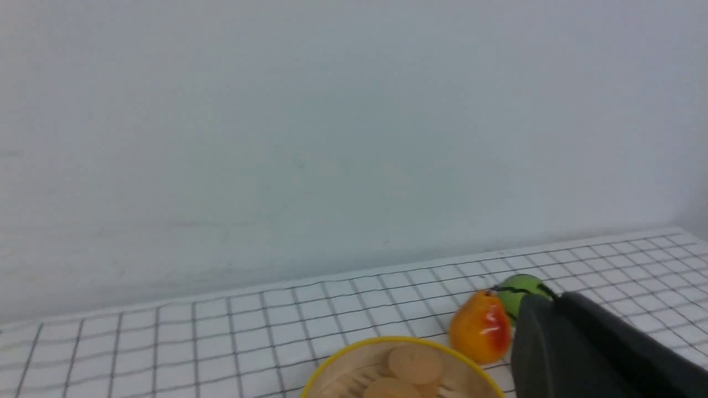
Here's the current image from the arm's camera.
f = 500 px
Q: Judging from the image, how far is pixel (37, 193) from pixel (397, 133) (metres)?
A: around 0.454 metres
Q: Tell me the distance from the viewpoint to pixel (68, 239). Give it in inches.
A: around 24.6 inches
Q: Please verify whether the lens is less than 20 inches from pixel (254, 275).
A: nope
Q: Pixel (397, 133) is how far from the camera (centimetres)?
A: around 70.3 centimetres
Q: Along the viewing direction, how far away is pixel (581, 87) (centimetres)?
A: around 76.8 centimetres
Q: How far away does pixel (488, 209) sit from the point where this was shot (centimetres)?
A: around 83.6 centimetres
